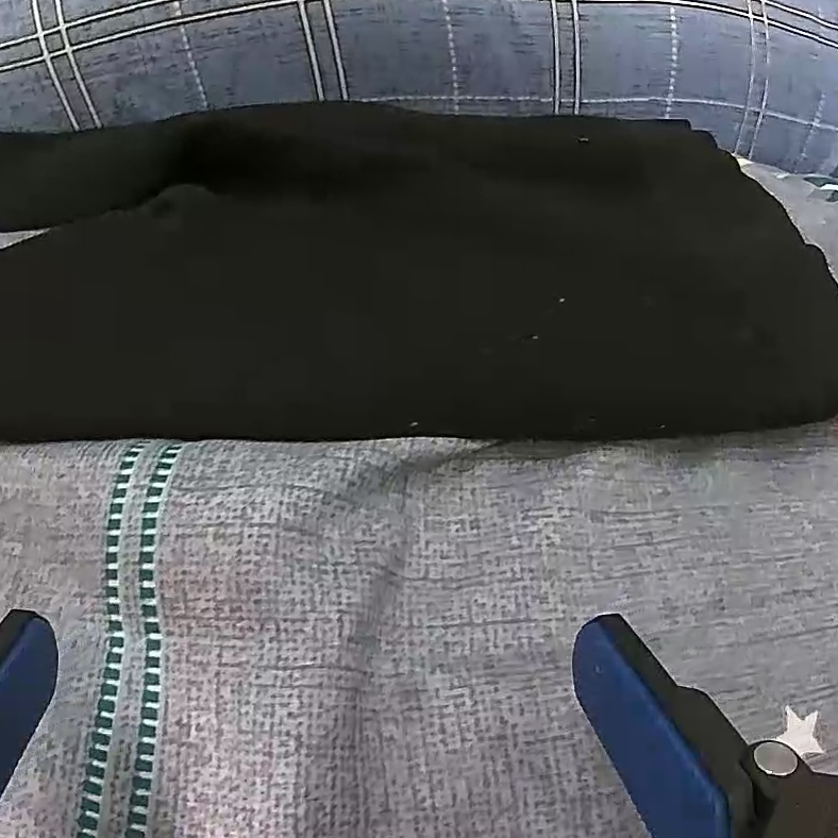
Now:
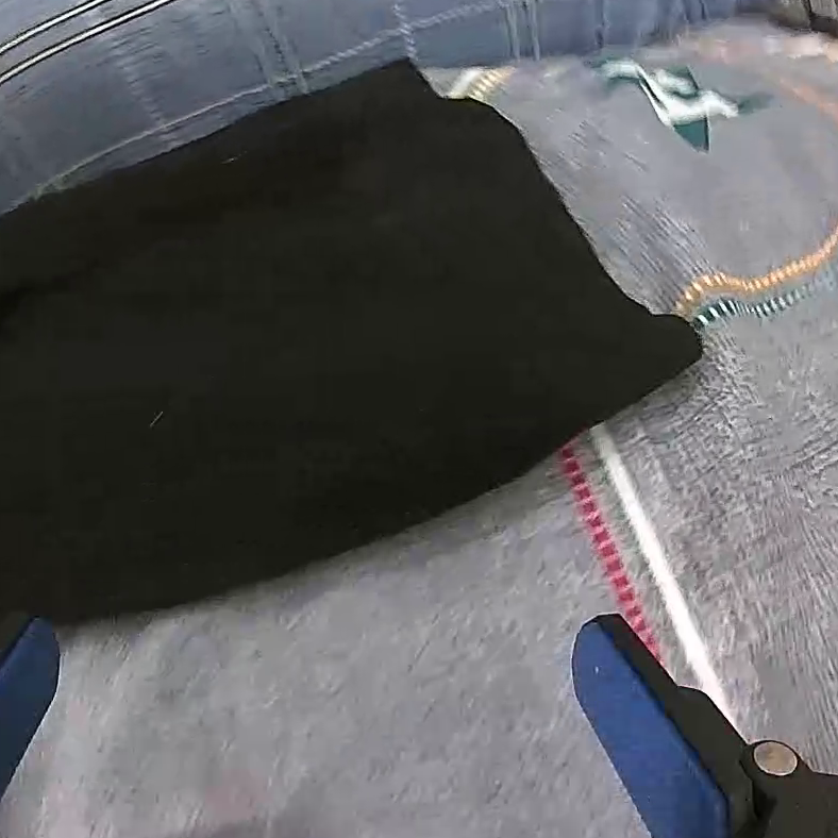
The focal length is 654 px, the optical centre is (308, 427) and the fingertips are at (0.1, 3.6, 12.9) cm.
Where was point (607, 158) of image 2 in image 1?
out of view
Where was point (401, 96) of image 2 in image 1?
[695, 145]
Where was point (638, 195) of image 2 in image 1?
out of view
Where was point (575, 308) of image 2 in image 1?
[834, 331]
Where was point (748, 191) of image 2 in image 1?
out of view
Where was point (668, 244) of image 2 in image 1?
out of view
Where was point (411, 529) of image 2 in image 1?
[714, 437]
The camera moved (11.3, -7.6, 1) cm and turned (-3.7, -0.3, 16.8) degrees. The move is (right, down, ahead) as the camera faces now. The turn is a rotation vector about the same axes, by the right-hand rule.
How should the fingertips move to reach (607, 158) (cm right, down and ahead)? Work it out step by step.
Same point in image 1: out of view, so can't triangulate
Depth ≈ 22.9 cm
Right of the camera ≈ 12.1 cm
Down from the camera ≈ -10.9 cm
From the fingertips = (right, down, depth) − fingertips = (12.1, -10.9, 22.9) − (0.1, 3.6, 12.9) = (12.0, -14.5, 10.0) cm
Between the fingers? no
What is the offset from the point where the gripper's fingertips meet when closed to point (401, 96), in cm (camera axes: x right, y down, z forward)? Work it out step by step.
Same point in image 1: (695, 145)
Lens distortion: too large to triangulate
Depth ≈ 26.3 cm
Right of the camera ≈ 4.1 cm
Down from the camera ≈ -14.8 cm
From the fingertips = (right, down, depth) − fingertips = (4.1, -14.8, 26.3) − (0.1, 3.6, 12.9) = (4.0, -18.4, 13.4) cm
Between the fingers? no
